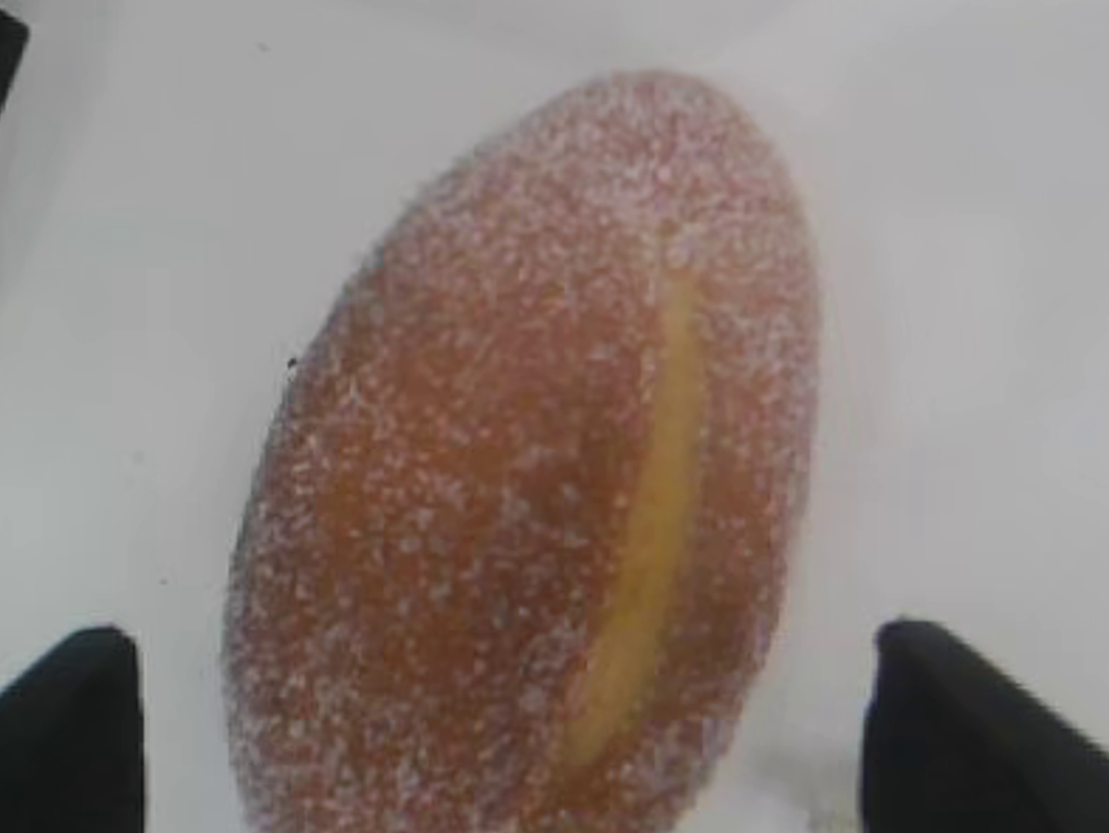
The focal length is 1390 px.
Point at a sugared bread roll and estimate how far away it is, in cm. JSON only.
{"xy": [509, 571], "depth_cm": 14.0}
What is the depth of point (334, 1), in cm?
21.4
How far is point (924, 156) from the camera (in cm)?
19.4
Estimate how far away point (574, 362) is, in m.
0.142
